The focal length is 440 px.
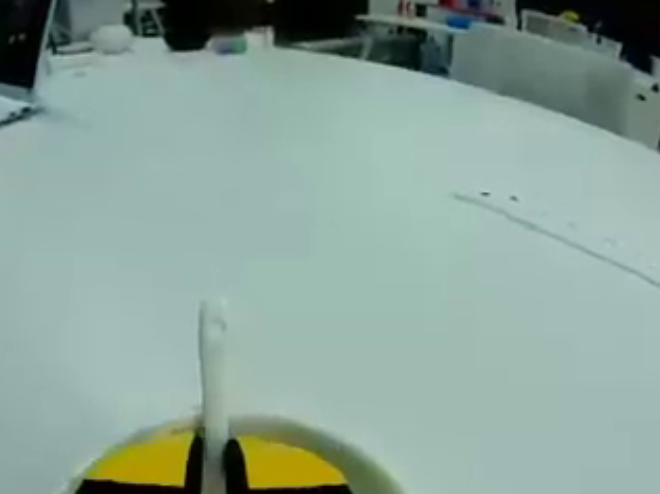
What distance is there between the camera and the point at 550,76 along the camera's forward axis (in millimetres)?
935

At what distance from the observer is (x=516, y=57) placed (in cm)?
97.4

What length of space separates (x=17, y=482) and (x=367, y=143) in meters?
0.499

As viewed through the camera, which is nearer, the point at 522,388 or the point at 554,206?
the point at 522,388

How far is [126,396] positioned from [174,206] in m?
0.206

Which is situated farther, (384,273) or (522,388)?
(384,273)

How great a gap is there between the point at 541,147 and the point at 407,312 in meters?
0.481

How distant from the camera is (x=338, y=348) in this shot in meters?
0.252

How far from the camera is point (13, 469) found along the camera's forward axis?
14.8 cm

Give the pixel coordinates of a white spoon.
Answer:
[212, 373]

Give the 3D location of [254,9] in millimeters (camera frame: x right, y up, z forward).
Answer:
(-819, 3033, 5028)

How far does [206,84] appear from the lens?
2.473ft

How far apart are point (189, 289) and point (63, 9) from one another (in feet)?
8.233

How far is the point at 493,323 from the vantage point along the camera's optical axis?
0.928 feet

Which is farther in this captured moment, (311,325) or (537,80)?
(537,80)

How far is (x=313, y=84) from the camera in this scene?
0.798 m

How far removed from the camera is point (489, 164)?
527 millimetres

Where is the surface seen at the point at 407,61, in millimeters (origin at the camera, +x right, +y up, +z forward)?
(878, 1861, 4254)
